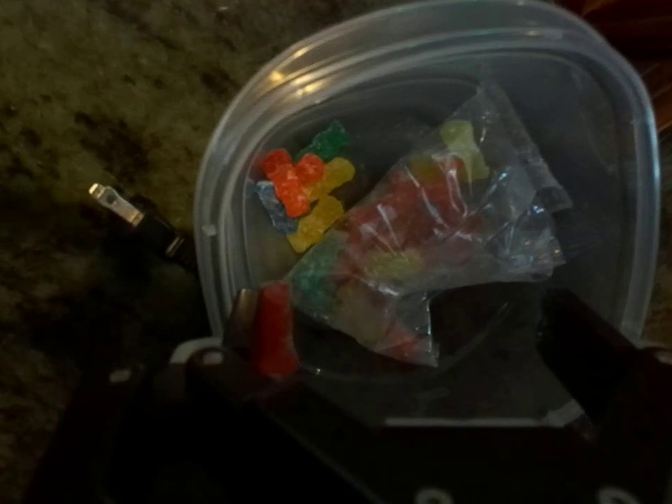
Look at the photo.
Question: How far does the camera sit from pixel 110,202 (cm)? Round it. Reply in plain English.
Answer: I'd say 20 centimeters.

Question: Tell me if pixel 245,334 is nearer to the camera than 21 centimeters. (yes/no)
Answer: Yes

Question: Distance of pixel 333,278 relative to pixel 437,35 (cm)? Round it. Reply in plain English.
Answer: Straight line: 11 centimeters.

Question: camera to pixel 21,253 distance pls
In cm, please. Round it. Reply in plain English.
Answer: 22 centimeters from the camera.

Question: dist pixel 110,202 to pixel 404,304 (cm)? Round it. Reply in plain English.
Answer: Roughly 13 centimeters in a straight line.

